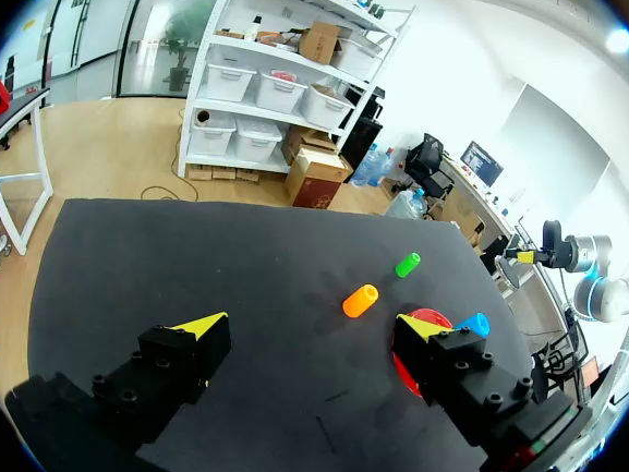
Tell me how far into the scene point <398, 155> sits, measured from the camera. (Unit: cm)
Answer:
Approx. 262.8 cm.
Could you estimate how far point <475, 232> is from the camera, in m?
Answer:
Approx. 1.874 m.
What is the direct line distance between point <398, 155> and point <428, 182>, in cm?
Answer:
Approx. 53.5 cm.
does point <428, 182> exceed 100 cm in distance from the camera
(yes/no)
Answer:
Yes.
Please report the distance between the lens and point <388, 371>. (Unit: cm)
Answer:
Approx. 28.0 cm.
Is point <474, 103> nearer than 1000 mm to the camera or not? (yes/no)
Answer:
No.
